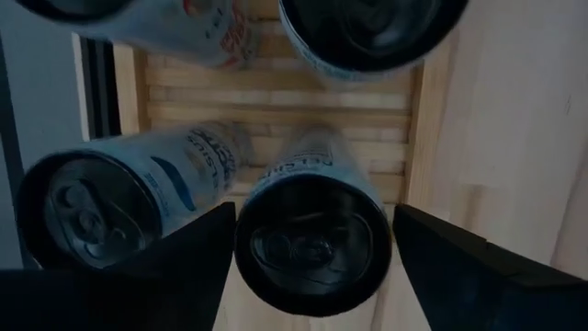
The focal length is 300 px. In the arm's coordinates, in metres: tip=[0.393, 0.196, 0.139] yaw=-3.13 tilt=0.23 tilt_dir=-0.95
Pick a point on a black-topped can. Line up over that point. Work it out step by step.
Black-topped can: at (360, 38)
Where the gripper would land: (323, 220)
Error right in the picture ≈ 0.011 m
Error up in the picture ≈ 0.060 m
Picture right, in the arm's axes = (cos(yaw), sin(yaw)) = (cos(-3.13), sin(-3.13)) = (-1.000, -0.012)
Picture up, in the arm's axes = (-sin(yaw), cos(yaw)) = (0.012, -1.000)
Move = error right * picture right + error up * picture up = 0.011 * (-1.000, -0.012) + 0.060 * (0.012, -1.000) = (-0.010, -0.060) m
New position = tip + move = (0.393, 0.196) + (-0.010, -0.060) = (0.383, 0.136) m
Distance to move = sqrt((-0.010)^2 + (-0.060)^2) = 0.061 m
Lined up before moving (within 0.02 m)? 0.061 >= 0.02, so no
